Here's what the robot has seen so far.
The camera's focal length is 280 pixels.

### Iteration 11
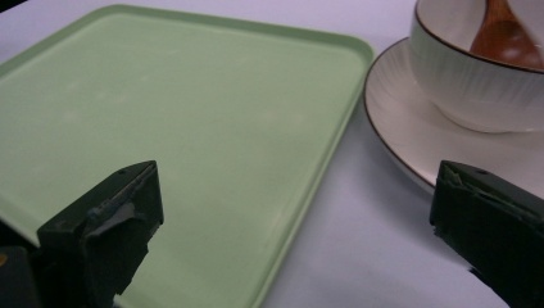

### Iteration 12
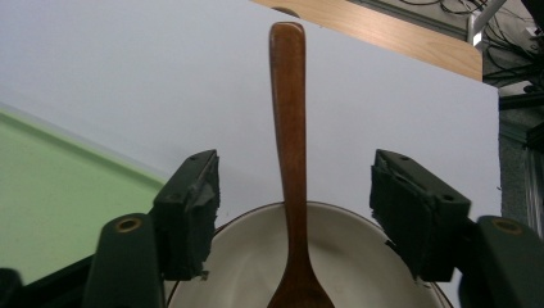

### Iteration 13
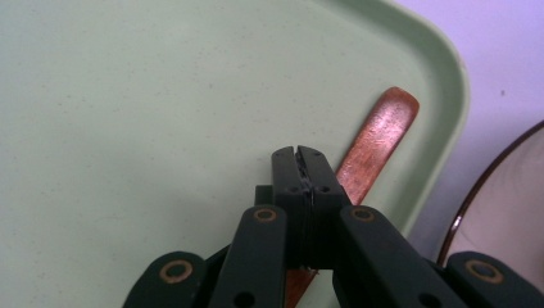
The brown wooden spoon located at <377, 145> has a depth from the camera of 110 mm.
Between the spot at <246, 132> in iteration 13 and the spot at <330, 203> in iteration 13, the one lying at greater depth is the spot at <246, 132> in iteration 13.
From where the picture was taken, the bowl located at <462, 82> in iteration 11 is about 139 mm away.
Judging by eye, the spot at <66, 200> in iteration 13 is 111 mm from the camera.
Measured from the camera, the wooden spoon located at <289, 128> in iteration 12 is 123 mm away.
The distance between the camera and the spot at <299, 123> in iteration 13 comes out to 117 mm.
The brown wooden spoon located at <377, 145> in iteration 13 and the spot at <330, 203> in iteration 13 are 49 mm apart.
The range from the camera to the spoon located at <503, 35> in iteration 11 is 170 mm.
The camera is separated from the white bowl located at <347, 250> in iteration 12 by 141 mm.
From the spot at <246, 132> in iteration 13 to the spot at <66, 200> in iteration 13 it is 77 mm.
